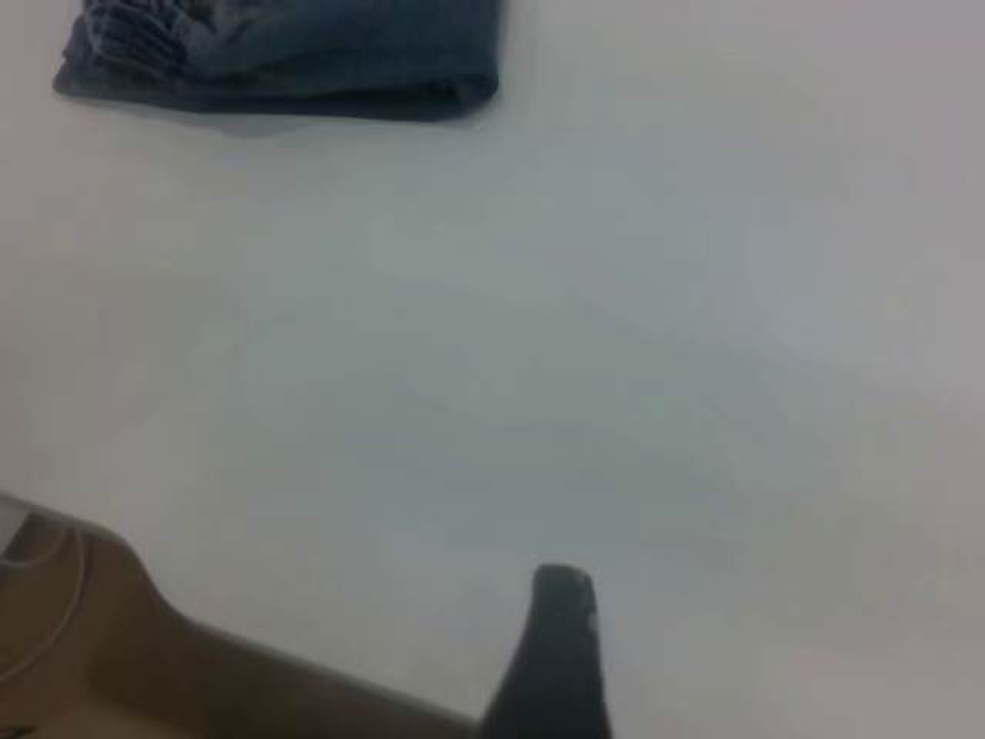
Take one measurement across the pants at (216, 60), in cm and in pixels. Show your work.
True size: about 26.2 cm
Opposite edges: (63, 60), (497, 60)
Apparent size = 497 - 63 = 434 px
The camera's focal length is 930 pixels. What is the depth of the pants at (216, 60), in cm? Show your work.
Depth = focal length * true size / apparent size = 930 * 26.2 / 434 = 56.1 cm
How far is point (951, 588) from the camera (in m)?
0.388
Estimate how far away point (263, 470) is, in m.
0.437
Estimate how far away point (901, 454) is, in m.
0.417
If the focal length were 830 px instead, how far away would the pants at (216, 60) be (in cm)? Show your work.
Depth = focal length * true size / apparent size = 830 * 26.2 / 434 = 50.1 cm
